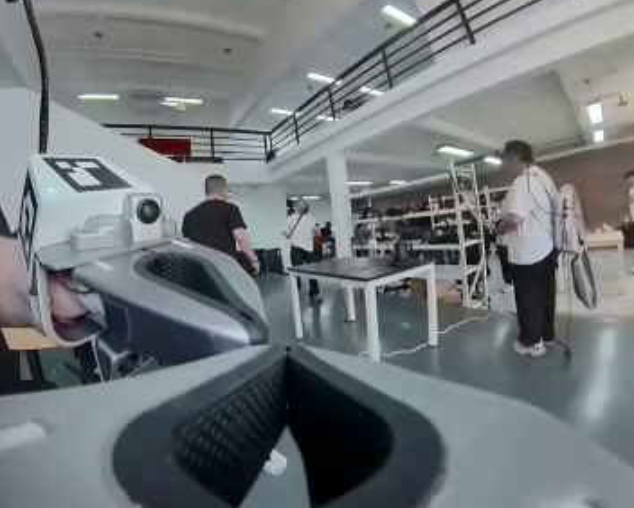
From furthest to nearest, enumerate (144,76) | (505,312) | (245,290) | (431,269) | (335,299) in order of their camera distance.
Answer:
(144,76) → (335,299) → (505,312) → (431,269) → (245,290)

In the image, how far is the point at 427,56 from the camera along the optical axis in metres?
2.600

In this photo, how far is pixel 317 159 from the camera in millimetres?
4457

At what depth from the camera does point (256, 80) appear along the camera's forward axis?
5.961 m

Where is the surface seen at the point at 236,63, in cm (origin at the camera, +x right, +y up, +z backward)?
(-209.3, 505.6, -595.7)

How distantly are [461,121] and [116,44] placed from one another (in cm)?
743.7

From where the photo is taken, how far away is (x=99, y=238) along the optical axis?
0.496ft

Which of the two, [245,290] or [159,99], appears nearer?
[245,290]

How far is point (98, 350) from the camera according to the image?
0.143 m

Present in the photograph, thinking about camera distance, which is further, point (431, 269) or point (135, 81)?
point (135, 81)

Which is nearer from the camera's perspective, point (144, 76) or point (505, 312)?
point (505, 312)

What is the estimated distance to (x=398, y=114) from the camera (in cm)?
299.0

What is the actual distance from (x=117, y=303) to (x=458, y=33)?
3.611 metres

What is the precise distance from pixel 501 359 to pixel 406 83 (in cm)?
287.3

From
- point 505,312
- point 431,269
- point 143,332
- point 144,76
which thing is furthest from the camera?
point 144,76

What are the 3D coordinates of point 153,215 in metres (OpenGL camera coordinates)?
(-0.126, 0.027, -0.187)

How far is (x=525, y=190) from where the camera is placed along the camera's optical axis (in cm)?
145.4

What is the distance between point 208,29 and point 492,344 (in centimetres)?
739.8

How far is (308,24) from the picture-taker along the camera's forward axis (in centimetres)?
409.7

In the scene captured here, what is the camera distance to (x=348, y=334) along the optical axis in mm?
2611

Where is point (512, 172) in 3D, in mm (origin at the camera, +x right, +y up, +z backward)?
(1292, 488, -1547)

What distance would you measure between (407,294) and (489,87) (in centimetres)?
271.4

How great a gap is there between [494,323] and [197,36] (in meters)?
7.548
